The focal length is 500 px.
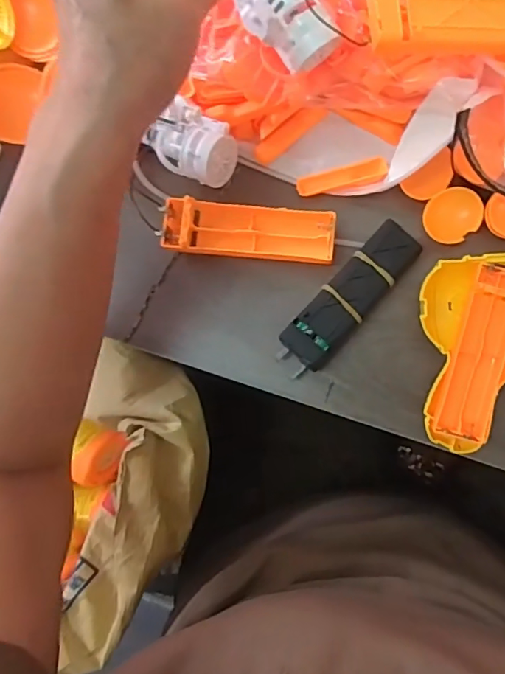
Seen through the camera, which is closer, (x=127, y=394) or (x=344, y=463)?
(x=127, y=394)

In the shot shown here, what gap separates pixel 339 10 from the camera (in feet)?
0.958

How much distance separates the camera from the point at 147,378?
399mm

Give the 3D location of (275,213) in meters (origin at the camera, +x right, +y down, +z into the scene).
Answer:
(0.021, -0.084, 0.339)

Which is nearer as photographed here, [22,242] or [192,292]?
[22,242]

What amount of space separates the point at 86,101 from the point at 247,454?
0.317 metres

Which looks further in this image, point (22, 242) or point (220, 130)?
point (220, 130)

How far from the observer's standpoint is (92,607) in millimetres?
394

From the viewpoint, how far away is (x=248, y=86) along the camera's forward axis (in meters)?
0.328

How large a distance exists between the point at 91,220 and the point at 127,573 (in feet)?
0.819

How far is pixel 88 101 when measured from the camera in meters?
0.231

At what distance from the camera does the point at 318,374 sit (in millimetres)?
334

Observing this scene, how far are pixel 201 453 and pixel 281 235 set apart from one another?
16.9 cm

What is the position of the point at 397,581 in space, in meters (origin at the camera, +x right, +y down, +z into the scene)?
(0.096, 0.156, 0.310)

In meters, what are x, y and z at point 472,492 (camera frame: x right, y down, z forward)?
(0.212, 0.148, 0.443)

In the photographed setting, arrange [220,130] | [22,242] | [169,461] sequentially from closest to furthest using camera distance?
[22,242], [220,130], [169,461]

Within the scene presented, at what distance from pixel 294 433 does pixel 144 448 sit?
0.135 m

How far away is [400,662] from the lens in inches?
8.43

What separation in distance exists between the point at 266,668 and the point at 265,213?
255mm

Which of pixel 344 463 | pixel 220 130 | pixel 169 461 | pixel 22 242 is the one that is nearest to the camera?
pixel 22 242

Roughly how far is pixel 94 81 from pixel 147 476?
0.256m

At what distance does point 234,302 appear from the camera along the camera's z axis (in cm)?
35.4

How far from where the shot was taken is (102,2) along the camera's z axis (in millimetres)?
220
